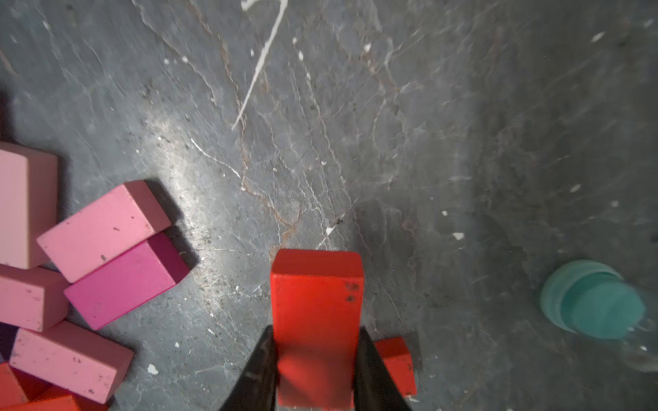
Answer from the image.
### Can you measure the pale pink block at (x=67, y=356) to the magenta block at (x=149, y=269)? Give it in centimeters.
About 8.1 cm.

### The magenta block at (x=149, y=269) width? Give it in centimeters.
About 2.9 cm.

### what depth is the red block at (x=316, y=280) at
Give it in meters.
About 0.072 m.

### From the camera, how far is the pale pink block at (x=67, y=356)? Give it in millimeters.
About 141 mm.

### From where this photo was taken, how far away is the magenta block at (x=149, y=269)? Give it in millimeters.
About 129 mm.

